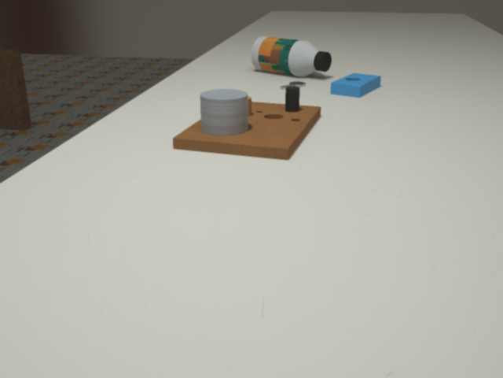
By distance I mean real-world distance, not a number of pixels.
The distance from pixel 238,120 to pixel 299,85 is 0.292 m.
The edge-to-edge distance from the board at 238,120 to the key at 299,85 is 0.131 m.
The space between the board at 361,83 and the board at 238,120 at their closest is 0.115 m.
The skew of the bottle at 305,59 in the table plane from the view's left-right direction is 41°.
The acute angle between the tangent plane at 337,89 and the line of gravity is 0°.
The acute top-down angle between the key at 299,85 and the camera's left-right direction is 43°.
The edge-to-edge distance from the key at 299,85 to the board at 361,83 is 0.053 m.
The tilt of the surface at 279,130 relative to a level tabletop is 0°.
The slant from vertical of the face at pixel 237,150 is 0°.
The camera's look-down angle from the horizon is 22°.
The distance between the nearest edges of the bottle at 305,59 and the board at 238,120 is 0.202 m.
